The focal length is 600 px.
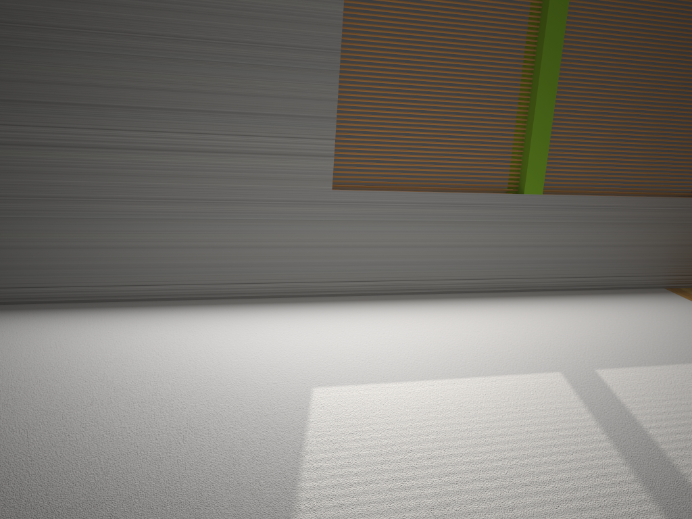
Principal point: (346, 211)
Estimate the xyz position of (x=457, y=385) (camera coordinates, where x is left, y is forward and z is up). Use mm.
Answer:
(-496, 2665, -776)

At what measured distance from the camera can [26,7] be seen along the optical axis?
293cm

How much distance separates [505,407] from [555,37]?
2296 mm

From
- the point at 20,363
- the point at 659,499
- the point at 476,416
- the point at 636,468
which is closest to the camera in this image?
the point at 659,499

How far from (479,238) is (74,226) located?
240 centimetres

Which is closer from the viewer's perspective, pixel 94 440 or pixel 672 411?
pixel 94 440

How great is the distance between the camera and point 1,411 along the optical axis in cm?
223

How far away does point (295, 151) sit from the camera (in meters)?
3.42

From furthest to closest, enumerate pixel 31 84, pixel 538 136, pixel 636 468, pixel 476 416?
pixel 538 136
pixel 31 84
pixel 476 416
pixel 636 468

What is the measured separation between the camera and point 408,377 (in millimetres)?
2709

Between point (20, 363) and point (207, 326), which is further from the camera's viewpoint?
point (207, 326)

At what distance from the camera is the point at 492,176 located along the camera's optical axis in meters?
3.84

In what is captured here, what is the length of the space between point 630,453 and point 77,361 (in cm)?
231

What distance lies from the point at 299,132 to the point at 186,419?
5.62 ft

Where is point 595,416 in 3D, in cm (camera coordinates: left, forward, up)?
(-104, 248, -85)

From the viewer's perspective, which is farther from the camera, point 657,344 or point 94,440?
point 657,344

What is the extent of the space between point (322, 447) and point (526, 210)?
7.54ft

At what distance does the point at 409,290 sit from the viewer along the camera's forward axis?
3.79 m

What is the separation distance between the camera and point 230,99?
3264 mm

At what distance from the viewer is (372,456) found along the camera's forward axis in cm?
211

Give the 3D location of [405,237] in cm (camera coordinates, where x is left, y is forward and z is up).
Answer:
(-37, 370, -16)

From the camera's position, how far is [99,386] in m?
2.46

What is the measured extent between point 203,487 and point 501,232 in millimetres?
2559
